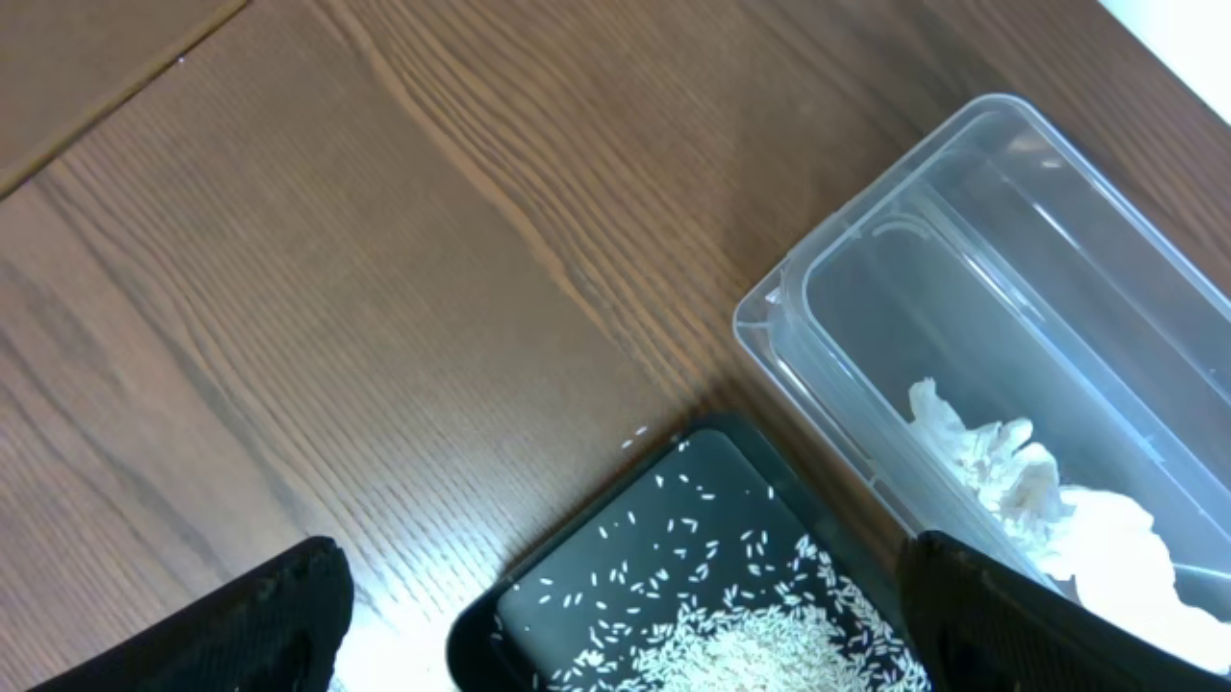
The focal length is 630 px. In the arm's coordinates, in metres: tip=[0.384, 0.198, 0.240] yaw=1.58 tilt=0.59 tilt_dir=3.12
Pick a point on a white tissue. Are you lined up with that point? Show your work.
White tissue: pixel (1080, 527)
Where the gripper would land: (608, 467)
Gap right in the picture ≈ 0.227 m
Gap up in the picture ≈ -0.023 m
Picture right, in the arm's axes = (cos(yaw), sin(yaw)) = (cos(1.58), sin(1.58)) = (-0.009, 1.000)
Picture up, in the arm's axes = (-sin(yaw), cos(yaw)) = (-1.000, -0.009)
Move = gap right * picture right + gap up * picture up = 0.227 * (-0.009, 1.000) + (-0.023) * (-1.000, -0.009) = (0.021, 0.227) m
Goal = tip + move = (0.384, 0.198) + (0.021, 0.227) = (0.405, 0.425) m
Length of the move = sqrt(0.021^2 + 0.227^2) = 0.228 m
Lined up (within 0.02 m)? 0.228 >= 0.02, so no
